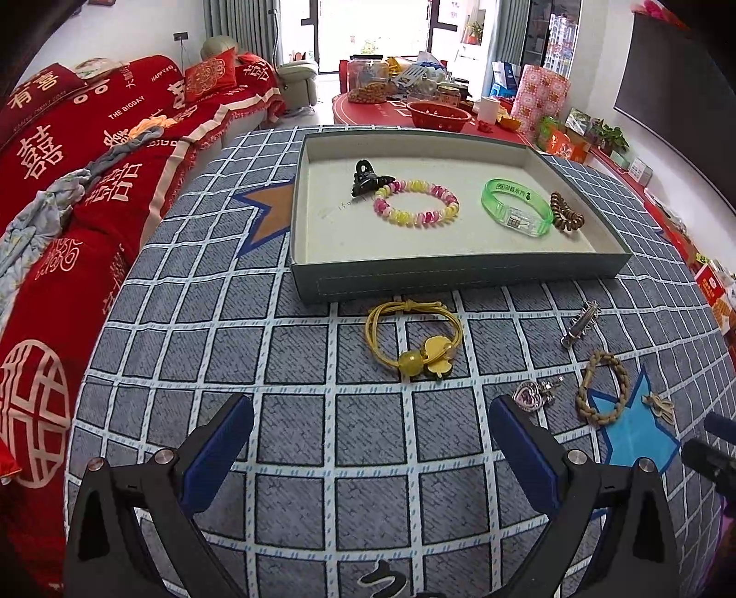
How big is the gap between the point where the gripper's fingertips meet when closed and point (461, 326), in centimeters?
6.2

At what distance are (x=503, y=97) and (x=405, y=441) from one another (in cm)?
311.6

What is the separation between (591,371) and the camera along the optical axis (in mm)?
141

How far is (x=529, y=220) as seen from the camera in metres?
0.211

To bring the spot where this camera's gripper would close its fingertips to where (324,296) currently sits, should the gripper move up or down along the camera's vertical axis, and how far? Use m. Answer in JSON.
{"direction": "up", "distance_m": 0.046}

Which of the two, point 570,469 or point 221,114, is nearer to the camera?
point 570,469

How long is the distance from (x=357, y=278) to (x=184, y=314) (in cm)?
12.6

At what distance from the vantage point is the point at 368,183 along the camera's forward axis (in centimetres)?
22.5

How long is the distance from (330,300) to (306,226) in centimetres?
7.9

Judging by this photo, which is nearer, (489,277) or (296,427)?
(296,427)

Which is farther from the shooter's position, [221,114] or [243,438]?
[221,114]

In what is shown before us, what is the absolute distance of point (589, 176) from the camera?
0.349 m

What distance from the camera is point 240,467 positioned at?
0.116 m

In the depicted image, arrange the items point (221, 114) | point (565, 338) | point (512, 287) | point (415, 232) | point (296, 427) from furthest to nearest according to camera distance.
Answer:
point (221, 114), point (415, 232), point (512, 287), point (565, 338), point (296, 427)

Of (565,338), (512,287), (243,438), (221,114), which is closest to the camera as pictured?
(243,438)

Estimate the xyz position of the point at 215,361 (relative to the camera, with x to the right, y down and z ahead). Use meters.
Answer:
(-0.092, 0.027, 0.149)

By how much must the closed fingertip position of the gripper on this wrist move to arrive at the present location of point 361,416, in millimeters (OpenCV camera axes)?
(-5, 16, 4)

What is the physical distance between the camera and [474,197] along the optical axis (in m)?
0.246

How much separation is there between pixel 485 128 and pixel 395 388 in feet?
3.041

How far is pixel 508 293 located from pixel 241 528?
0.216 meters

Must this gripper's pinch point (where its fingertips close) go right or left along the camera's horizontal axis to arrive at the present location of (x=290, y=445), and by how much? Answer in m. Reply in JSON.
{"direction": "left", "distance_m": 0.039}

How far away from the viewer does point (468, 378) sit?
0.483ft

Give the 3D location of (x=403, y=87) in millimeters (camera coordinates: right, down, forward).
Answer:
(128, -902, 853)

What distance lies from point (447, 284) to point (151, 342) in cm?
20.5

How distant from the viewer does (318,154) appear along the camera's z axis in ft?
0.905

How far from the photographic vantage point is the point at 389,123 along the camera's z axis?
703 millimetres

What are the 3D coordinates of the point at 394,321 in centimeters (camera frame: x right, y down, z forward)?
(1.4, 0.4, 16.7)
